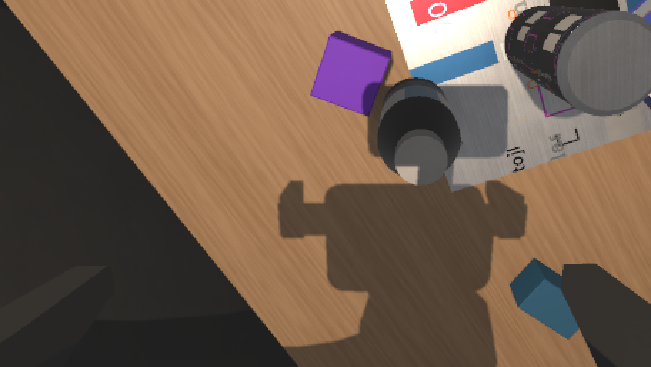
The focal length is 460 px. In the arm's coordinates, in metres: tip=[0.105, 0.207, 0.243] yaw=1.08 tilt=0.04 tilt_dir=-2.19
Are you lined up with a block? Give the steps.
Block: pixel (350, 73)
Going straight down, the gripper lands at: (383, 75)
Offset right in the picture ≈ -0.021 m
Offset up in the picture ≈ 0.010 m
Picture right, in the arm's axes = (cos(yaw), sin(yaw)) = (cos(1.08), sin(1.08)) = (0.471, 0.882)
Picture up, in the arm's axes = (-sin(yaw), cos(yaw)) = (-0.882, 0.471)
Move = offset right × picture right + offset up × picture up = -0.021 × (0.471, 0.882) + 0.010 × (-0.882, 0.471) = (-0.019, -0.014) m
Target = tip + move = (0.105, 0.207) + (-0.019, -0.014) = (0.086, 0.193) m
Distance to move = √((-0.019)² + (-0.014)²) = 0.024 m
Lined up (within 0.02 m)? 0.024 ≥ 0.02, so no
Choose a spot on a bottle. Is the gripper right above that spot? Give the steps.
Bottle: pixel (417, 132)
Going straight down, the gripper lands at: (383, 75)
Offset right in the picture ≈ 0.024 m
Offset up in the picture ≈ -0.012 m
Picture right, in the arm's axes = (cos(yaw), sin(yaw)) = (cos(1.08), sin(1.08)) = (0.471, 0.882)
Picture up, in the arm's axes = (-sin(yaw), cos(yaw)) = (-0.882, 0.471)
Move = offset right × picture right + offset up × picture up = 0.024 × (0.471, 0.882) + (-0.012) × (-0.882, 0.471) = (0.022, 0.016) m
Target = tip + move = (0.105, 0.207) + (0.022, 0.016) = (0.127, 0.223) m
Distance to move = √(0.022² + 0.016²) = 0.027 m
Lined up (within 0.02 m)? 0.027 ≥ 0.02, so no
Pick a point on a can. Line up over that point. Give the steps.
Can: pixel (587, 56)
Going straight down, the gripper lands at: (383, 75)
Offset right in the picture ≈ 0.106 m
Offset up in the picture ≈ 0.033 m
Picture right, in the arm's axes = (cos(yaw), sin(yaw)) = (cos(1.08), sin(1.08)) = (0.471, 0.882)
Picture up, in the arm's axes = (-sin(yaw), cos(yaw)) = (-0.882, 0.471)
Move = offset right × picture right + offset up × picture up = 0.106 × (0.471, 0.882) + 0.033 × (-0.882, 0.471) = (0.021, 0.109) m
Target = tip + move = (0.105, 0.207) + (0.021, 0.109) = (0.126, 0.316) m
Distance to move = √(0.021² + 0.109²) = 0.111 m
Lined up before the move (within 0.02 m)? 0.111 ≥ 0.02, so no
